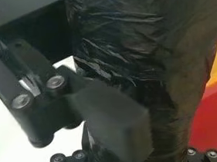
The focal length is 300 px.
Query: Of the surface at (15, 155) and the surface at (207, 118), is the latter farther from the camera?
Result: no
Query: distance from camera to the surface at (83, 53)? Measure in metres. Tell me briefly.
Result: The surface at (83, 53) has a depth from the camera of 0.100 m.
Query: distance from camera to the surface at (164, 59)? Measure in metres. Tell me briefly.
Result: The surface at (164, 59) appears at a camera distance of 0.089 m.
